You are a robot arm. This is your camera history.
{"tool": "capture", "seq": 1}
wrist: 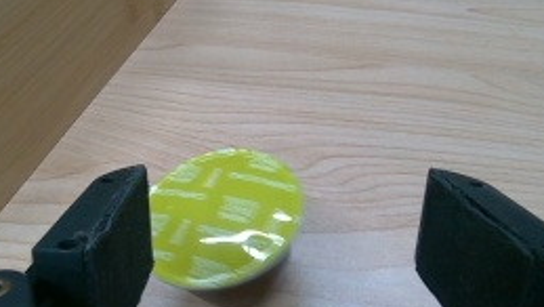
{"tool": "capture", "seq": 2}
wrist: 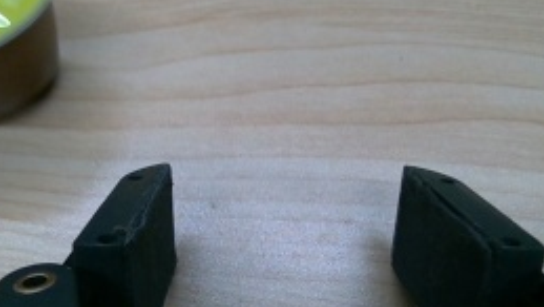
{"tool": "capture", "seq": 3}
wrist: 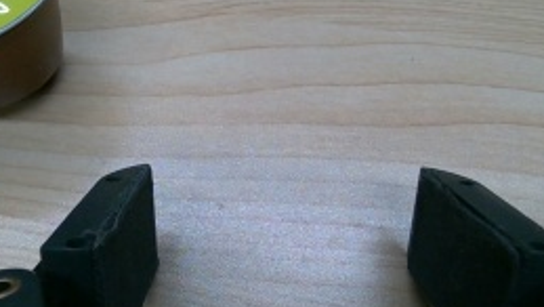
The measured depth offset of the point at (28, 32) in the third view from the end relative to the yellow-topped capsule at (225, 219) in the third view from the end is 59 millimetres.
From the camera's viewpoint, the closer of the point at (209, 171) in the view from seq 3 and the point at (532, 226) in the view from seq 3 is the point at (532, 226) in the view from seq 3.
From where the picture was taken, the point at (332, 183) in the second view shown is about 119 millimetres away.
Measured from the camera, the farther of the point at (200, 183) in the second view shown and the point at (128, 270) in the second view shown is the point at (200, 183) in the second view shown.
